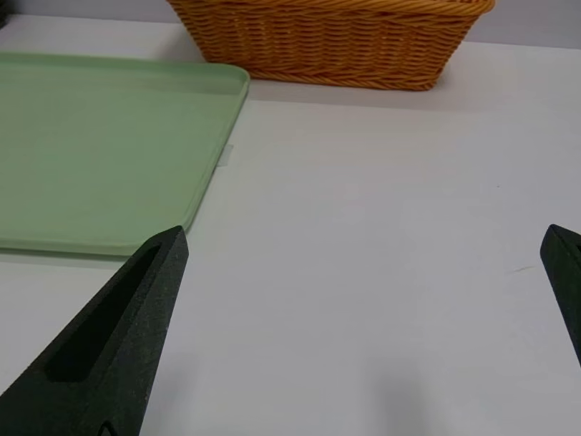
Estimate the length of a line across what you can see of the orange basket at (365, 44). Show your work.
Actual size ~ 23.8 cm
Opposite edges: (197, 45), (458, 45)
Size in the image = 458 - 197 = 261 px
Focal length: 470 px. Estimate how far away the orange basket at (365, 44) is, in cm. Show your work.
Depth = focal length * actual size / size in the image = 470 * 23.8 / 261 = 42.9 cm
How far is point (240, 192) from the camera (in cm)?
31.6
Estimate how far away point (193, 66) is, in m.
0.443
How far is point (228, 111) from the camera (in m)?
0.398
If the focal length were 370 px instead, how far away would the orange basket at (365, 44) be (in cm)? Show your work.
Depth = focal length * actual size / size in the image = 370 * 23.8 / 261 = 33.7 cm
